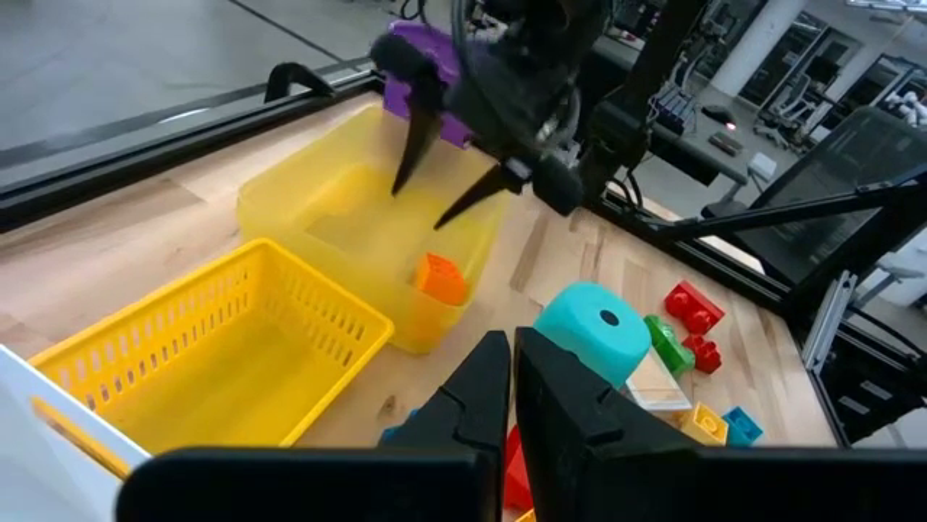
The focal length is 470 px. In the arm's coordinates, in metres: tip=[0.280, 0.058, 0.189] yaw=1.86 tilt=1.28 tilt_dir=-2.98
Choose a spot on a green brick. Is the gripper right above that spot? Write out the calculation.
Green brick: pixel (677, 355)
Where the gripper would land: below the image
Error right in the image ≈ 0.288 m
Error up in the image ≈ 0.240 m
Image right, in the arm's axes = (cos(yaw), sin(yaw)) = (cos(1.86), sin(1.86)) = (-0.285, 0.958)
Image up, in the arm's axes = (-sin(yaw), cos(yaw)) = (-0.958, -0.285)
Move = error right × image right + error up × image up = 0.288 × (-0.285, 0.958) + 0.240 × (-0.958, -0.285) = (-0.312, 0.208) m
Target = tip + move = (0.280, 0.058) + (-0.312, 0.208) = (-0.032, 0.266) m
Distance to move = √((-0.312)² + 0.208²) = 0.375 m
Lined up (within 0.02 m)? 0.375 ≥ 0.02, so no
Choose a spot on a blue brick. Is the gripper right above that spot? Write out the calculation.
Blue brick: pixel (745, 429)
Where the gripper would land: below the image
Error right in the image ≈ 0.342 m
Error up in the image ≈ 0.173 m
Image right, in the arm's axes = (cos(yaw), sin(yaw)) = (cos(1.86), sin(1.86)) = (-0.285, 0.958)
Image up, in the arm's axes = (-sin(yaw), cos(yaw)) = (-0.958, -0.285)
Move = error right × image right + error up × image up = 0.342 × (-0.285, 0.958) + 0.173 × (-0.958, -0.285) = (-0.263, 0.278) m
Target = tip + move = (0.280, 0.058) + (-0.263, 0.278) = (0.017, 0.336) m
Distance to move = √((-0.263)² + 0.278²) = 0.383 m
Lined up (within 0.02 m)? 0.383 ≥ 0.02, so no
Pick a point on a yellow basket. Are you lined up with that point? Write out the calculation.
Yellow basket: pixel (220, 363)
Where the gripper would land: below the image
Error right in the image ≈ -0.101 m
Error up in the image ≈ 0.125 m
Image right, in the arm's axes = (cos(yaw), sin(yaw)) = (cos(1.86), sin(1.86)) = (-0.285, 0.958)
Image up, in the arm's axes = (-sin(yaw), cos(yaw)) = (-0.958, -0.285)
Move = error right × image right + error up × image up = -0.101 × (-0.285, 0.958) + 0.125 × (-0.958, -0.285) = (-0.091, -0.132) m
Target = tip + move = (0.280, 0.058) + (-0.091, -0.132) = (0.189, -0.074) m
Distance to move = √((-0.091)² + (-0.132)²) = 0.160 m
Lined up (within 0.02 m)? 0.160 ≥ 0.02, so no
